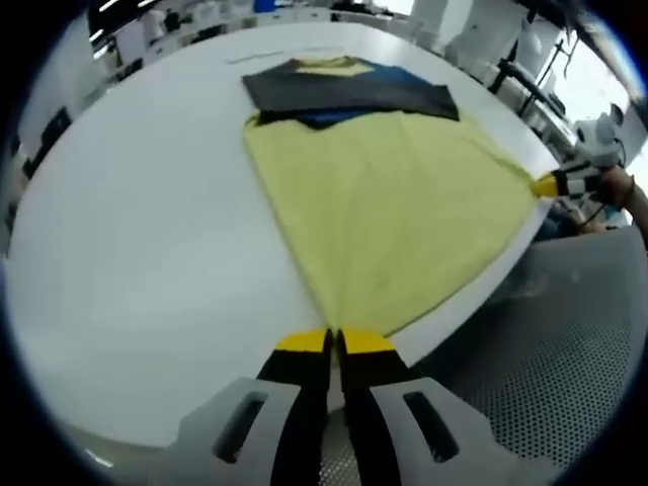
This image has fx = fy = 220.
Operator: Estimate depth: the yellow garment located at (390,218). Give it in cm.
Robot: 16.2 centimeters
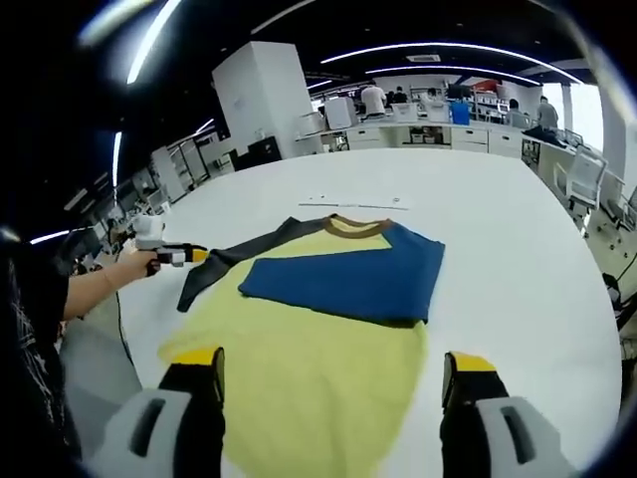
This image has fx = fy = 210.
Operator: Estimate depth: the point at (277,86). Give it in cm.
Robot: 216.1 centimeters
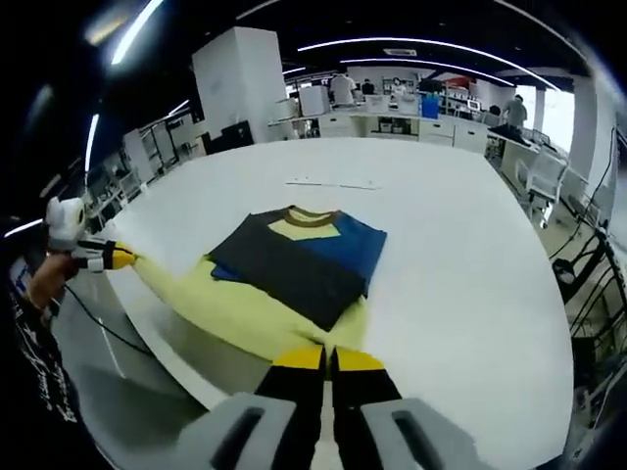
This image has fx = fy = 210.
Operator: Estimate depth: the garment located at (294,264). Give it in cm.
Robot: 34.4 centimeters
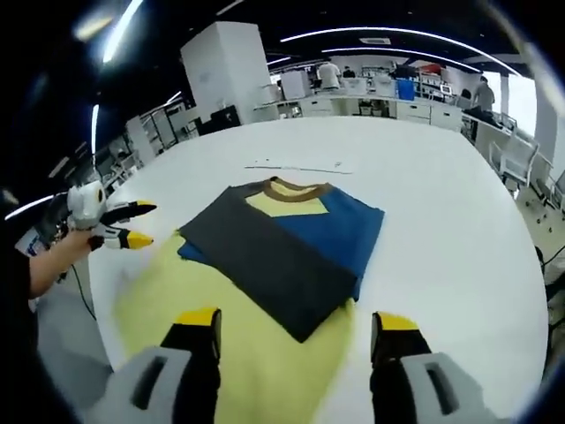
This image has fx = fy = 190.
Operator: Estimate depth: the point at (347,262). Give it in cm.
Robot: 20.3 centimeters
